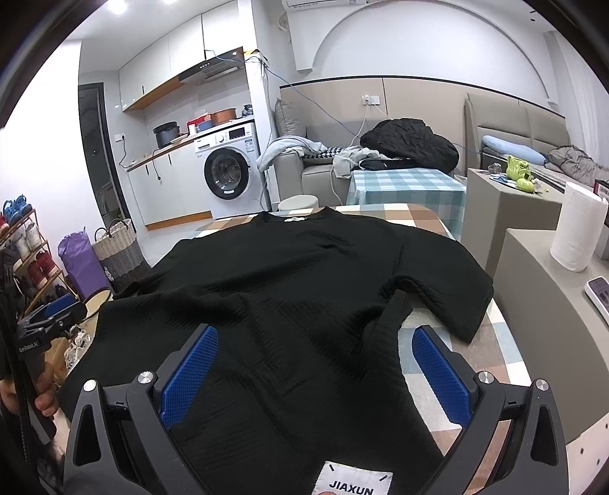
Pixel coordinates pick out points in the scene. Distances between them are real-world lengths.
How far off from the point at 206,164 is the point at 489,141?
340.6 centimetres

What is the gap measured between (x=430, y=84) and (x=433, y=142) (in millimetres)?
1438

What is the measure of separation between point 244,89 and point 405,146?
2165 millimetres

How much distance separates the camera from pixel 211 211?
7.940 feet

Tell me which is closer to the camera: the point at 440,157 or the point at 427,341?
the point at 427,341

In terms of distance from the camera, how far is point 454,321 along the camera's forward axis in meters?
0.227

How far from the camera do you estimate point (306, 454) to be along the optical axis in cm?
14.4

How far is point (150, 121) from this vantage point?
2.521 meters

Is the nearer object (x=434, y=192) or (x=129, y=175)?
(x=434, y=192)

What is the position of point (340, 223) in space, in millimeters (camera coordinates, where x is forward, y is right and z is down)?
(510, 57, -89)

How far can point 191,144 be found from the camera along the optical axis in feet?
7.134

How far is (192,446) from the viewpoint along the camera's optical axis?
14.3 cm

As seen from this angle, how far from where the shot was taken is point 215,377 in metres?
0.217

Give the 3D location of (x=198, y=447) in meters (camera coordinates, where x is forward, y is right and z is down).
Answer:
(0.144, -0.104, 0.165)

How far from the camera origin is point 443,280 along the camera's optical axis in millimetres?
295

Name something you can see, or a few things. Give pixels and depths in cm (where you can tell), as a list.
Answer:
- collar label (295, 219)
- shirt (289, 281): 35.3 cm

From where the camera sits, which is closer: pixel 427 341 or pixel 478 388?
pixel 478 388

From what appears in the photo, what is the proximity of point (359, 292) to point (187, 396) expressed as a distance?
0.252 metres
